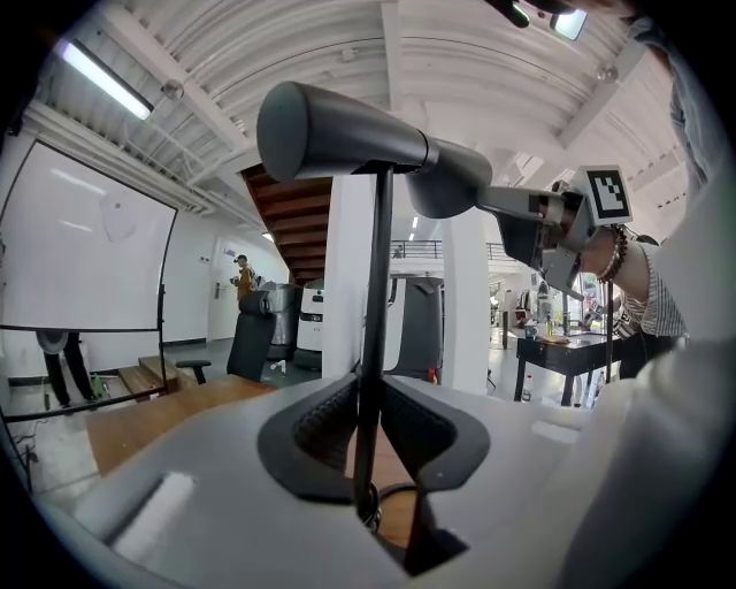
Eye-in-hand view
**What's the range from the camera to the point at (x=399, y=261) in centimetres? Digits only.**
617

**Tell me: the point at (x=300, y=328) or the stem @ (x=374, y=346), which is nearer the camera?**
stem @ (x=374, y=346)

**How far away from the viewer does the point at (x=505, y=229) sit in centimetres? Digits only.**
19

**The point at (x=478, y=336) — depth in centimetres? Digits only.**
86

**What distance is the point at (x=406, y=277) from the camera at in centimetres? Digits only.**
141

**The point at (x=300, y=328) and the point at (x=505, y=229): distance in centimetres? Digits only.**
212

